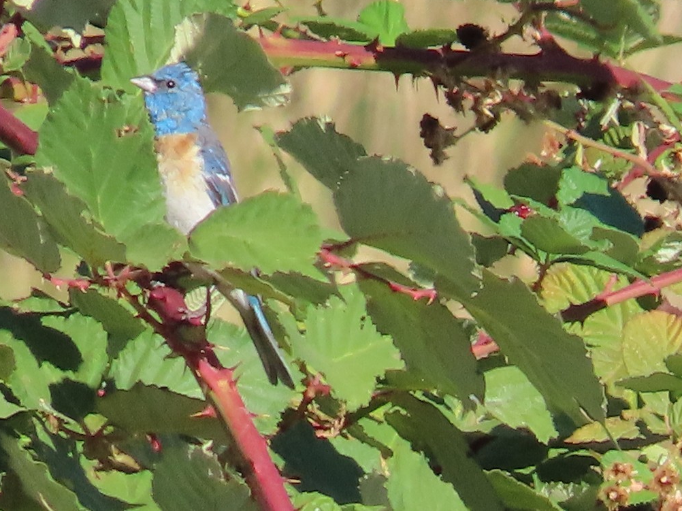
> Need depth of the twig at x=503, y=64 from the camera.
About 32.2 inches from the camera.
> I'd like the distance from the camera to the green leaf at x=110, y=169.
The green leaf at x=110, y=169 sits about 25.4 inches away.
